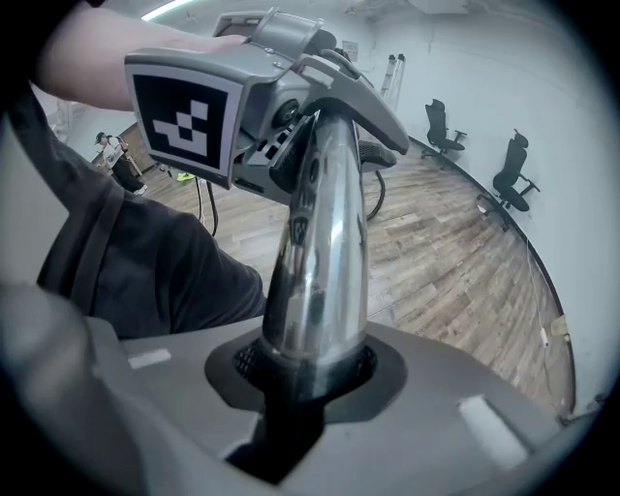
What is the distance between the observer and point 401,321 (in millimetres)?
705

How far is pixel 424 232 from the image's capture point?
1.051 metres

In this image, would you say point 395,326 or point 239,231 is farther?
point 239,231

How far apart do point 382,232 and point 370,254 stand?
9.16 inches

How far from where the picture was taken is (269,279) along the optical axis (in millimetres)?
883

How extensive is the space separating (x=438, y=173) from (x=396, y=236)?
1725mm

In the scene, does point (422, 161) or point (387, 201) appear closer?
point (387, 201)

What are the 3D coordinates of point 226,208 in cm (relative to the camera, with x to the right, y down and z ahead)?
(-82.4, -35.4, 129.5)

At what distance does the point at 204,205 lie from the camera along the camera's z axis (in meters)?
1.353

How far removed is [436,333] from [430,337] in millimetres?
51

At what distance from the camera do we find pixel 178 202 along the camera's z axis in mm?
1431

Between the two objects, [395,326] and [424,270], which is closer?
[395,326]

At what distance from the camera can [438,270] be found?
85.4cm

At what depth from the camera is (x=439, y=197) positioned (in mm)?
1328

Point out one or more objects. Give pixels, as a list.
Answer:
- wand (315, 262)

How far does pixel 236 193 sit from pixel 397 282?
5.485ft

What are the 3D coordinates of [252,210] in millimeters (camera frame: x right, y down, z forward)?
(-526, -310, 1254)

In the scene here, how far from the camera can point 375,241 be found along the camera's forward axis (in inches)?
40.04
